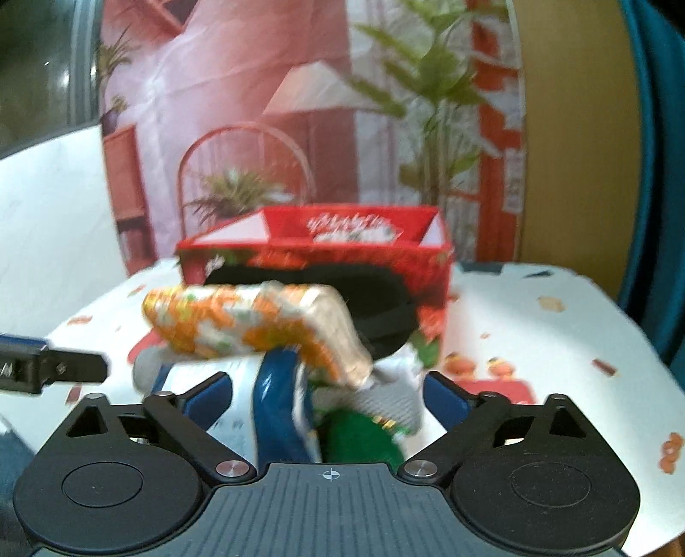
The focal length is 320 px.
(1) how far away is point (423, 193) from point (391, 61)
(a) 12.6 inches (b) 26.5 inches
Solution: a
(2) How far away from the viewer does point (391, 61) sit?
(a) 21.7 inches (b) 11.5 inches (c) 6.1 inches (d) 40.8 inches
Solution: a
(3) Depth estimate for point (120, 140), please.
(a) 50.3 inches (b) 84.3 inches (c) 30.0 inches (d) 17.9 inches
Solution: c
(4) Report the depth value at point (142, 87).
(a) 26.6 inches (b) 169.7 inches (c) 91.5 inches (d) 49.3 inches
Solution: a
